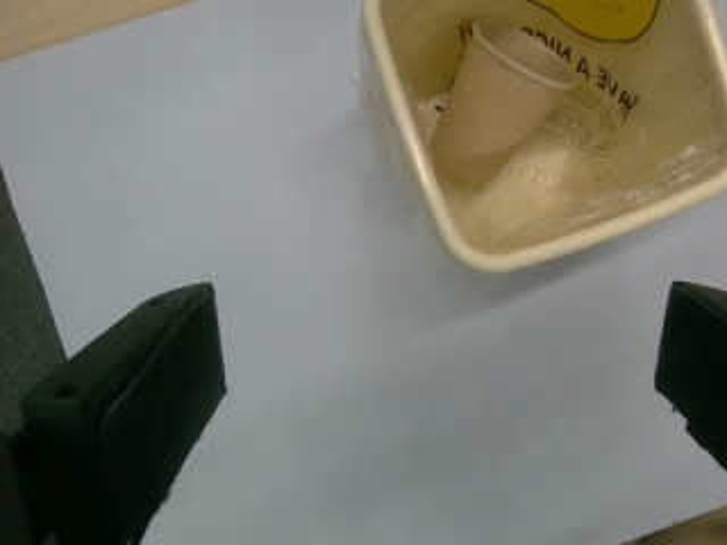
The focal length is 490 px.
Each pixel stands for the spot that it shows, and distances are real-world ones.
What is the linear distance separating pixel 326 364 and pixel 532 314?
0.532 feet

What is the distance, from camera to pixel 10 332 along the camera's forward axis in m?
1.077

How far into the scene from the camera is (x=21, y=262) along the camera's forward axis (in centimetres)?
107.0

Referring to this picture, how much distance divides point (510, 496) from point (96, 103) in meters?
0.428

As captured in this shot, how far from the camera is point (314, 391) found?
37.4 cm

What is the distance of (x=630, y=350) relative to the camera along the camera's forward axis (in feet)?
1.224

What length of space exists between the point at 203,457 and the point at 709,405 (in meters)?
0.364

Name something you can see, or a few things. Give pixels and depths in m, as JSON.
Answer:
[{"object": "paper cup", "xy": [500, 103], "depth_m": 0.278}]

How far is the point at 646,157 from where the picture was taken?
26.9cm

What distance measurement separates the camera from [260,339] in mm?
373

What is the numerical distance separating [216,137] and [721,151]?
0.315 metres

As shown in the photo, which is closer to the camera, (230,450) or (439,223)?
(439,223)

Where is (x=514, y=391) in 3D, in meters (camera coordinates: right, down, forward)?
(0.117, 0.092, 0.374)

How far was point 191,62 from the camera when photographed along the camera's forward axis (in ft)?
1.198

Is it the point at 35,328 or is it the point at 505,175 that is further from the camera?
the point at 35,328

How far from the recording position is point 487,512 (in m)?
0.378

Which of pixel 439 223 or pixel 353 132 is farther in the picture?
pixel 353 132

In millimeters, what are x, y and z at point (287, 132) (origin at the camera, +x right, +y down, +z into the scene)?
(-55, -103, 367)
